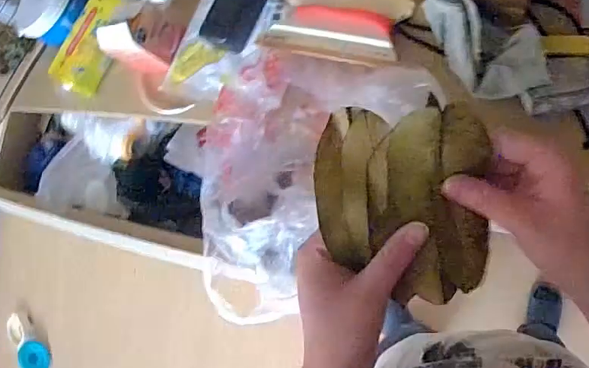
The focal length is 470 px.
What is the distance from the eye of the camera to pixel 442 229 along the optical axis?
0.301m

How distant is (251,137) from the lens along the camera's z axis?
0.556 meters

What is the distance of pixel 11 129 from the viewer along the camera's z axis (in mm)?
991

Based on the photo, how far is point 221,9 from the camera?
2.055 ft

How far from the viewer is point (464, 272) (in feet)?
0.998

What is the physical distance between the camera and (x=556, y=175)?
10.90 inches

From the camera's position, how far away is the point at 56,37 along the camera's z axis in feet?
2.497

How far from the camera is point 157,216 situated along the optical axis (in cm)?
79.3
